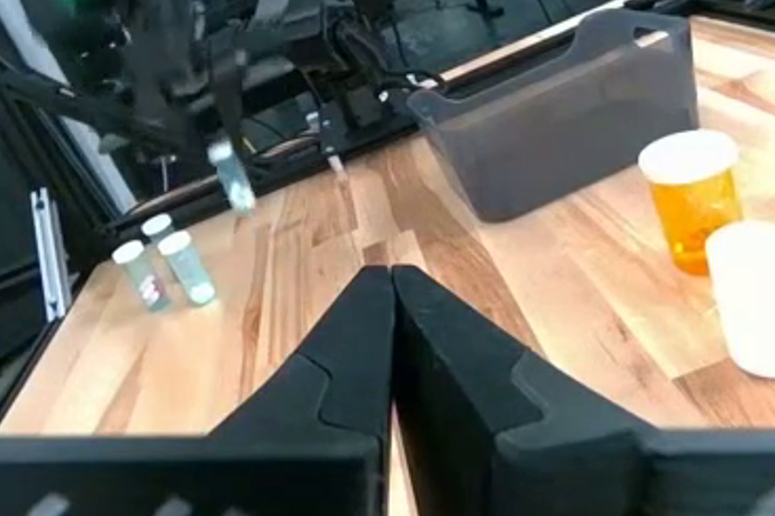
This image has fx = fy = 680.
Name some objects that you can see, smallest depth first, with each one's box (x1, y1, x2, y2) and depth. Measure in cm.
- gray plastic bin: [409, 11, 699, 223], 46.4 cm
- clear vial with white cap: [158, 230, 217, 305], 55.6 cm
- clear vial with white cap: [112, 240, 168, 312], 58.6 cm

